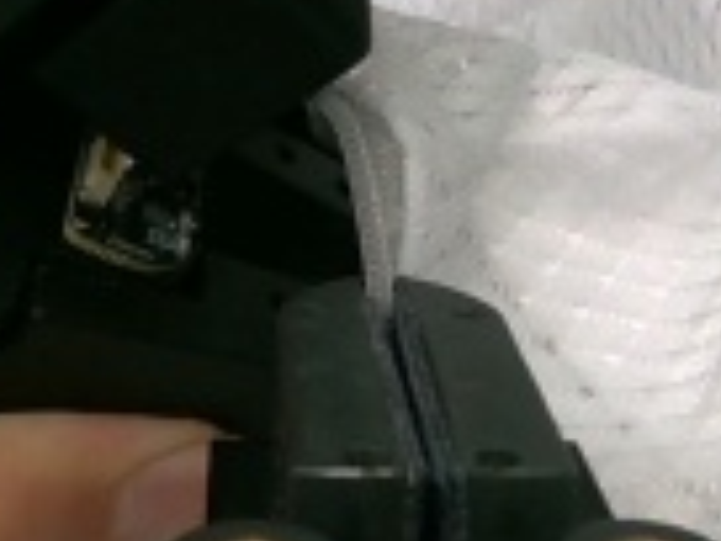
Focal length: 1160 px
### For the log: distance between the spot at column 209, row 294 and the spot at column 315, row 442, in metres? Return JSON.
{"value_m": 0.056}

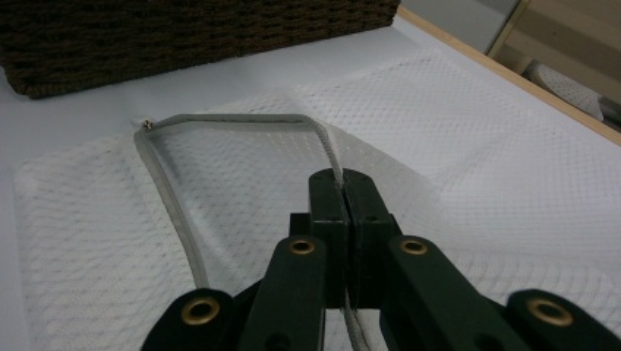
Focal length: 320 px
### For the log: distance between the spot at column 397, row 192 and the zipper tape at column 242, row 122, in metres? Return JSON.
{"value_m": 0.115}

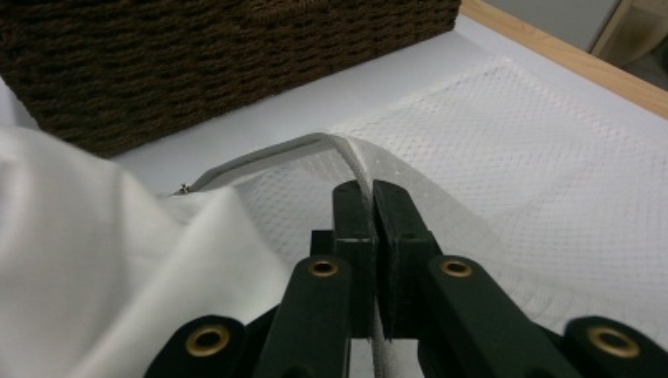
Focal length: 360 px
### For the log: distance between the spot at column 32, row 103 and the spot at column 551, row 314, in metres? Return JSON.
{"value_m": 0.312}

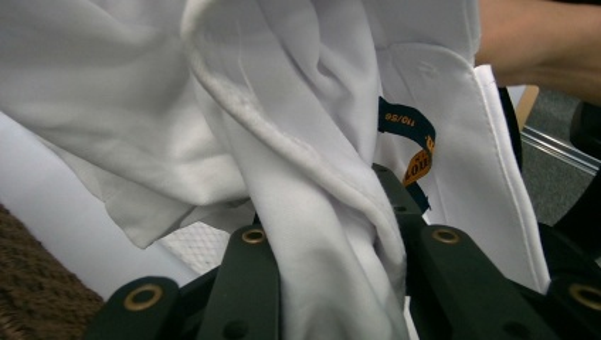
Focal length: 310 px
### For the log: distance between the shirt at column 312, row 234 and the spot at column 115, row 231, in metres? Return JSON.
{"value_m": 0.276}

